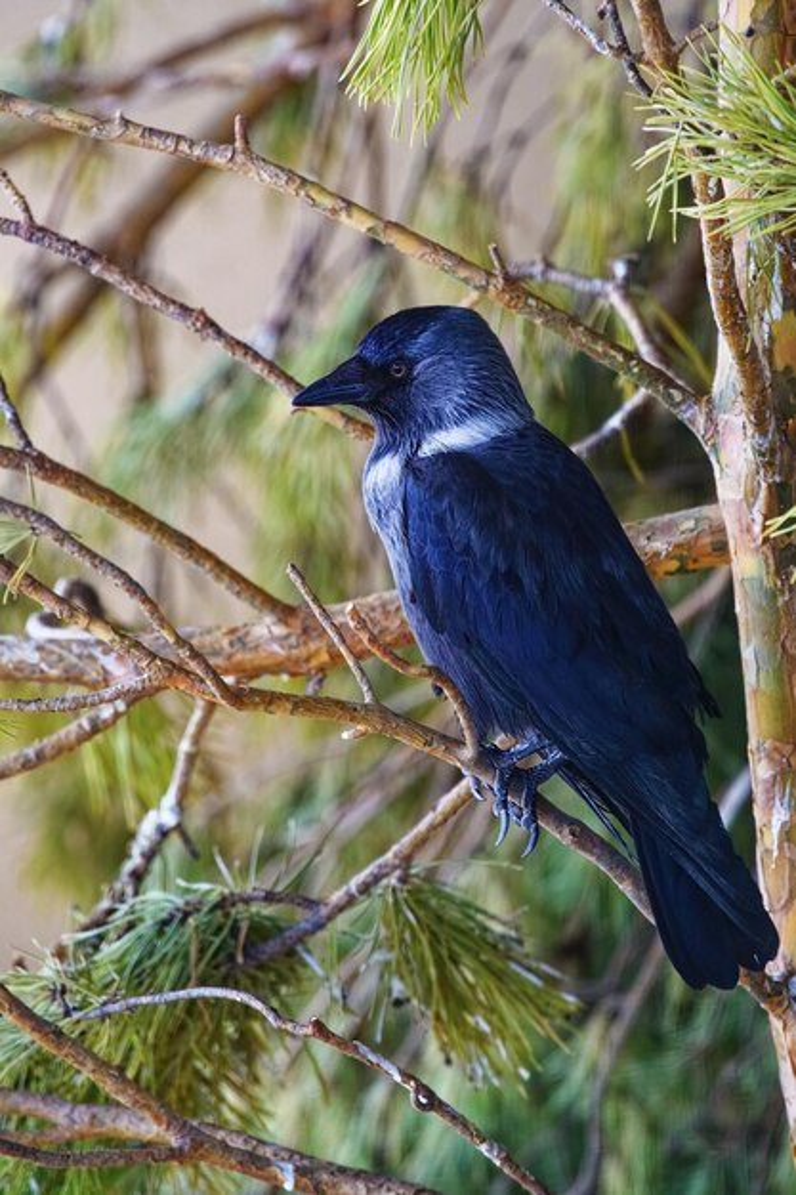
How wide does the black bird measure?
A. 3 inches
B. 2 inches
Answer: A
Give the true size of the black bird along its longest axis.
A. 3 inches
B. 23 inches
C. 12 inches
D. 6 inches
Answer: C
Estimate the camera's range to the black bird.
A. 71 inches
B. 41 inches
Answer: B
